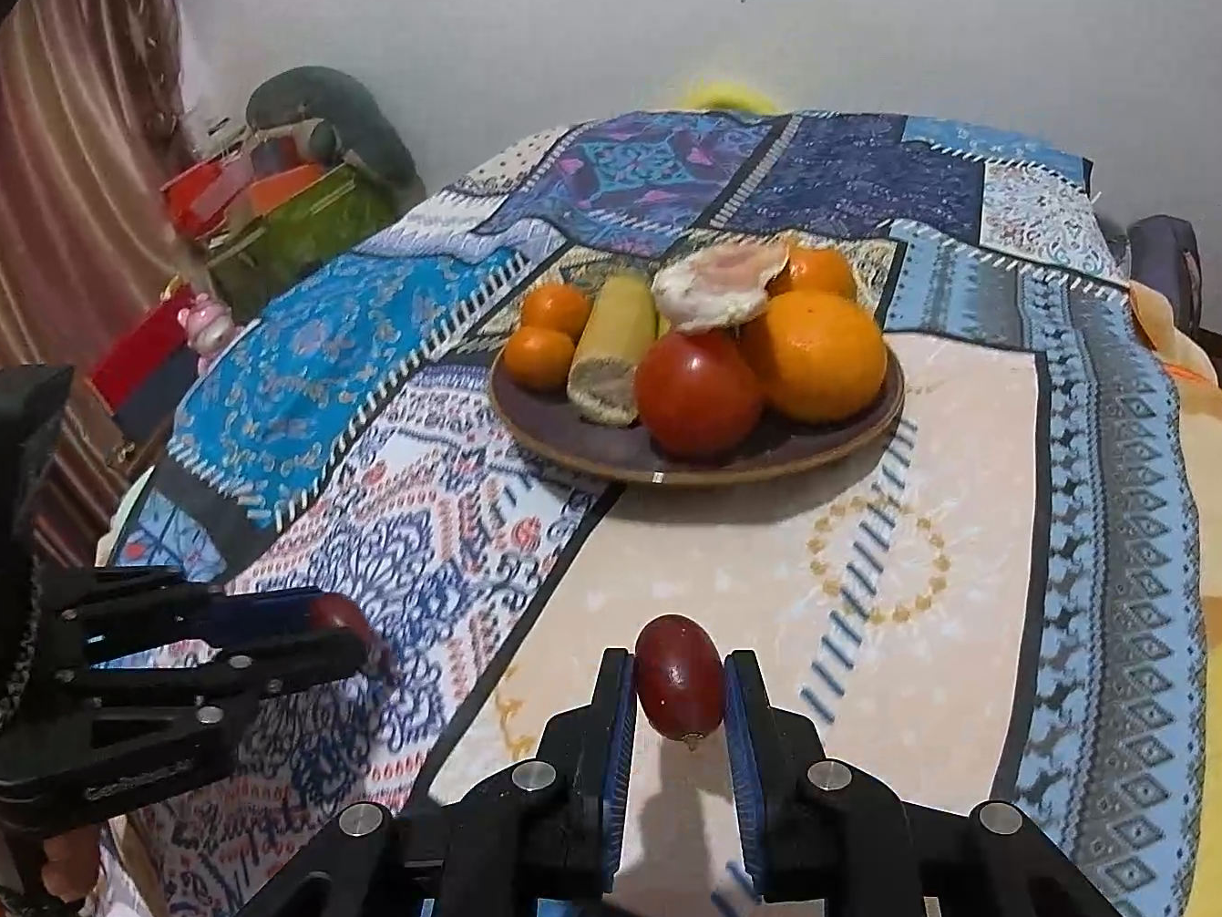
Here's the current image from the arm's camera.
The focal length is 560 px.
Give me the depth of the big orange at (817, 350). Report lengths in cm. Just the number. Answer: 20
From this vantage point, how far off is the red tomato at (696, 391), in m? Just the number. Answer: 0.19
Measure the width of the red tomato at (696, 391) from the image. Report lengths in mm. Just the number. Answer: 43
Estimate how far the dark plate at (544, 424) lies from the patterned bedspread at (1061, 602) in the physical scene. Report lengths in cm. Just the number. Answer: 22
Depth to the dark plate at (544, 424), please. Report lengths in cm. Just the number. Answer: 23
